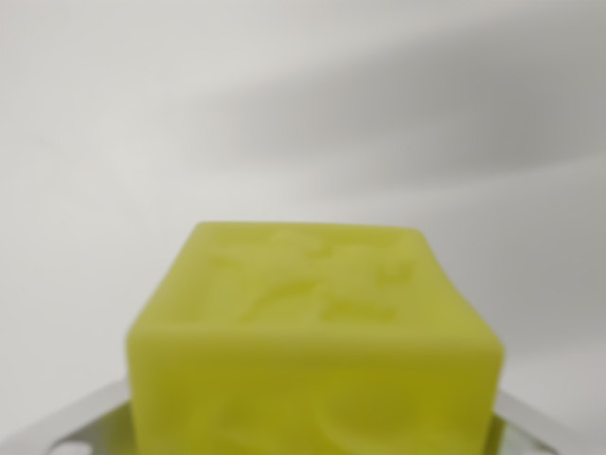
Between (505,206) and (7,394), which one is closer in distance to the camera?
(505,206)

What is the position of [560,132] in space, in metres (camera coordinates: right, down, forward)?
(0.148, -0.057, 0.287)

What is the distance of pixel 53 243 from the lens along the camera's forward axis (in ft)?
1.019

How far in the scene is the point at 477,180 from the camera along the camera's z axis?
29.6cm

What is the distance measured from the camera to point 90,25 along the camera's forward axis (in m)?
0.274

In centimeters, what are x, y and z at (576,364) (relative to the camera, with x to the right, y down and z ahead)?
(18.1, 9.2, 33.0)

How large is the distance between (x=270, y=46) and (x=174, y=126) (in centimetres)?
7.3

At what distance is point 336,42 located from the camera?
0.274 metres

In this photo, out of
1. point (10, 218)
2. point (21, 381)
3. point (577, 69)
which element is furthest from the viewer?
point (21, 381)

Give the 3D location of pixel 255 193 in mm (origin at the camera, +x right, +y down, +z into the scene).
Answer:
(-34, -22, 299)

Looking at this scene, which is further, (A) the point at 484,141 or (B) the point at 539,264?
(B) the point at 539,264

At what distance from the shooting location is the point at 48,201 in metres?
0.303

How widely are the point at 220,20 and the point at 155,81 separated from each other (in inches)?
2.01

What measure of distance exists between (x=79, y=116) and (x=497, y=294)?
28.5 cm

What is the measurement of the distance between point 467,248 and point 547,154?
74 millimetres

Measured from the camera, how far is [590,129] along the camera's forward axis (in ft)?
0.940

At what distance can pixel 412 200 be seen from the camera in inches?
11.79

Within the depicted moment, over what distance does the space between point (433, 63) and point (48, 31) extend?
0.221 metres

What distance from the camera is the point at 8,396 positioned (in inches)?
13.48

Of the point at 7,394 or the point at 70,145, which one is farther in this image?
the point at 7,394

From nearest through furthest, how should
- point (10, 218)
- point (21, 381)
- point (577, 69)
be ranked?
point (577, 69)
point (10, 218)
point (21, 381)

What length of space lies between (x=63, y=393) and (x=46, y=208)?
0.441ft

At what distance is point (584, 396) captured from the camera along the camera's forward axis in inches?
13.25
